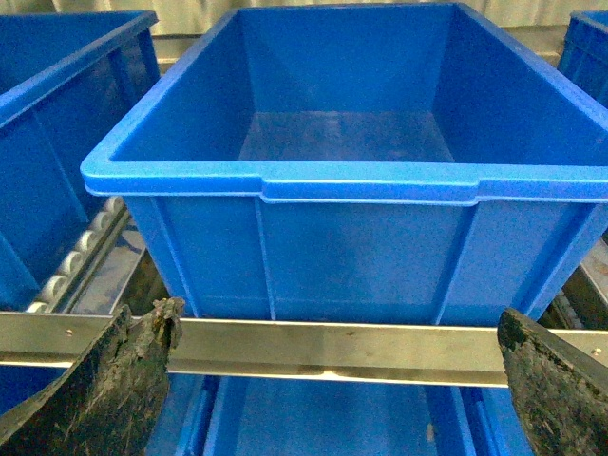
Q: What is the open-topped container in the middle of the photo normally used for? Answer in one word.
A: Storage
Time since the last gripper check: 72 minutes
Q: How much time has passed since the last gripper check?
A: It has been 72 minutes since the last gripper check.
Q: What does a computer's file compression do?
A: It makes files take up less storage space.
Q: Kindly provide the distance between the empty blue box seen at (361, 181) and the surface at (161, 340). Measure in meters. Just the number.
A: 0.143
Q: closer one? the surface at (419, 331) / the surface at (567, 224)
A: surface at (567, 224)
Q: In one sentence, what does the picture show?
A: An open, empty blue bin sits on a metal frame with parts of other blue bins around it, and two dark textured gripper fingers reach in from the lower corners.
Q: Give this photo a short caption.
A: Blue bins on metal rails
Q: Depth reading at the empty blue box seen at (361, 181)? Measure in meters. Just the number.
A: 0.206
